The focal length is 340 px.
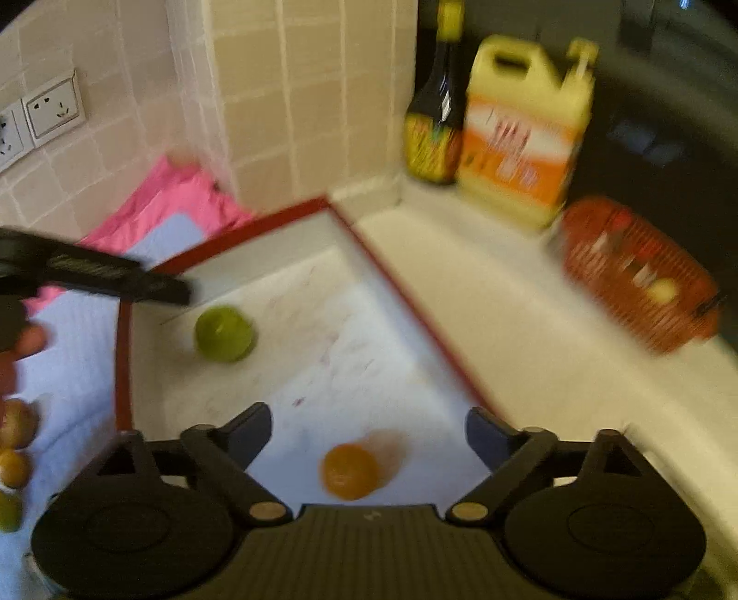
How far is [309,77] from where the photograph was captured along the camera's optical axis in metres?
0.328

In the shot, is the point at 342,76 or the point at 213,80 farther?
the point at 342,76

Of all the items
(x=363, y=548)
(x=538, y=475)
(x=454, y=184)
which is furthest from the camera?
(x=454, y=184)

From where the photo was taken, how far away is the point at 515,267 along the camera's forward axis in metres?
0.399

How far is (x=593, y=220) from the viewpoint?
35.5cm

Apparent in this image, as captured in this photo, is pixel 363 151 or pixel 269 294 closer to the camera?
pixel 269 294

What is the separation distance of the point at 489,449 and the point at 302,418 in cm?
17.0

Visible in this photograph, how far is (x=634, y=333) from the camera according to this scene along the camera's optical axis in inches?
11.40

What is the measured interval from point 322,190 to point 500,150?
23.1cm

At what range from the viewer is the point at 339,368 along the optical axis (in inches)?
10.52

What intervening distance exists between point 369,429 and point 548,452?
17.6 cm

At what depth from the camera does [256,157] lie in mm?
355

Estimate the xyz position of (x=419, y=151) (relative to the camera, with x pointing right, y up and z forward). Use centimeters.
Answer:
(6.8, 20.4, 44.1)

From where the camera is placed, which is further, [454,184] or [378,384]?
[454,184]

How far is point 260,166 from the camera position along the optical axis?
0.365 meters

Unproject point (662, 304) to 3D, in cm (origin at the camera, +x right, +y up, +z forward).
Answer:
(27.9, 0.2, 24.3)

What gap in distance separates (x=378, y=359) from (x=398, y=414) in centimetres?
4.9

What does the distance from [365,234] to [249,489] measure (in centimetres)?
42.9

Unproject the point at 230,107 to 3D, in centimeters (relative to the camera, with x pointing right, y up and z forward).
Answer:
(-14.2, 20.1, 29.8)

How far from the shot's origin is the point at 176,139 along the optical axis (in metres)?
0.432

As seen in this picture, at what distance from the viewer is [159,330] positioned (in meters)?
0.309

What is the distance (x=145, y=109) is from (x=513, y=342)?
1.880ft

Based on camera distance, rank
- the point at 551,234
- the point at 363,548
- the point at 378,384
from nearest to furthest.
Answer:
the point at 363,548, the point at 378,384, the point at 551,234
